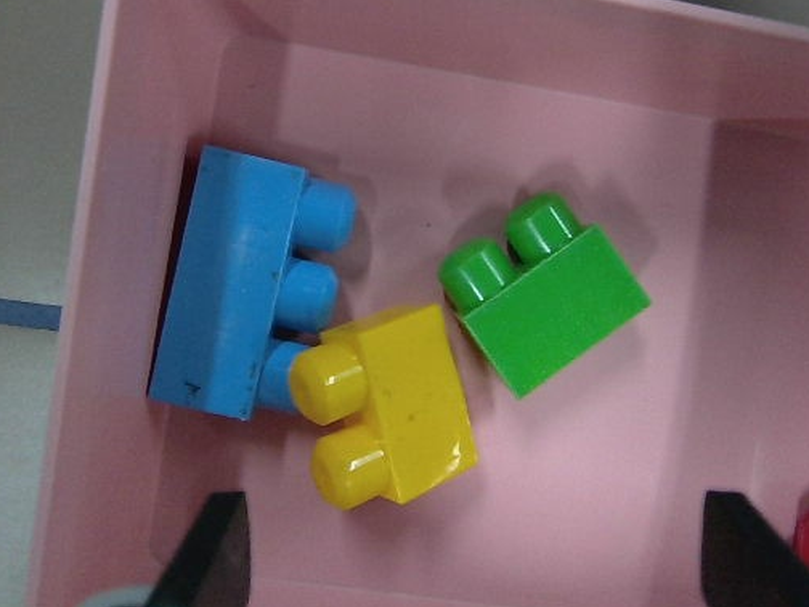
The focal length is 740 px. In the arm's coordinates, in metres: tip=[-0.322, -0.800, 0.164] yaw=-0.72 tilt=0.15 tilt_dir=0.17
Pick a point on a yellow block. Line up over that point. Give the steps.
Yellow block: pixel (381, 371)
Spot straight below the gripper: (432, 392)
Offset right in the picture ≈ -0.019 m
Offset up in the picture ≈ 0.010 m
Picture right, in the arm's axes = (cos(yaw), sin(yaw)) = (cos(-0.72), sin(-0.72)) = (0.752, -0.659)
Picture up, in the arm's axes = (-sin(yaw), cos(yaw)) = (0.659, 0.752)
Move = offset right * picture right + offset up * picture up = -0.019 * (0.752, -0.659) + 0.010 * (0.659, 0.752) = (-0.008, 0.020) m
New position = tip + move = (-0.322, -0.800) + (-0.008, 0.020) = (-0.330, -0.780) m
Distance to move = sqrt((-0.008)^2 + 0.020^2) = 0.022 m
Lined up to begin with (within 0.02 m)? 0.022 >= 0.02, so no
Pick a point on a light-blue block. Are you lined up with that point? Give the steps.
Light-blue block: pixel (243, 286)
Spot straight below the gripper: (432, 392)
Offset right in the picture ≈ -0.067 m
Offset up in the picture ≈ 0.041 m
Picture right, in the arm's axes = (cos(yaw), sin(yaw)) = (cos(-0.72), sin(-0.72)) = (0.752, -0.659)
Picture up, in the arm's axes = (-sin(yaw), cos(yaw)) = (0.659, 0.752)
Move = offset right * picture right + offset up * picture up = -0.067 * (0.752, -0.659) + 0.041 * (0.659, 0.752) = (-0.023, 0.075) m
New position = tip + move = (-0.322, -0.800) + (-0.023, 0.075) = (-0.345, -0.725) m
Distance to move = sqrt((-0.023)^2 + 0.075^2) = 0.078 m
Lined up (within 0.02 m)? 0.078 >= 0.02, so no
